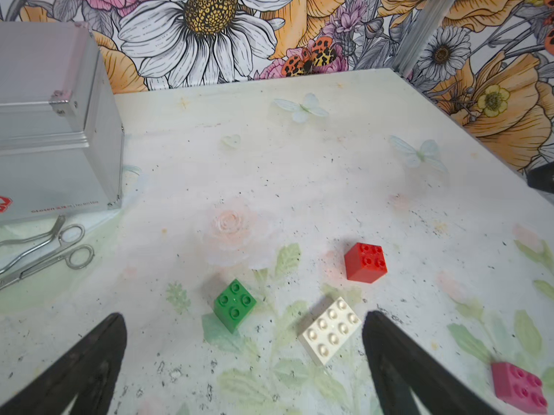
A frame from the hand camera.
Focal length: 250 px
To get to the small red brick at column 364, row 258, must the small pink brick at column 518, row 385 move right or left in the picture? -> left
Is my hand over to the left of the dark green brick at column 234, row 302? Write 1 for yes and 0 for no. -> 0
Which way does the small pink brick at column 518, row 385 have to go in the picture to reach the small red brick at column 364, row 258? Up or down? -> up
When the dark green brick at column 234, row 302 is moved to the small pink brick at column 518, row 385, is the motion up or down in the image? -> down
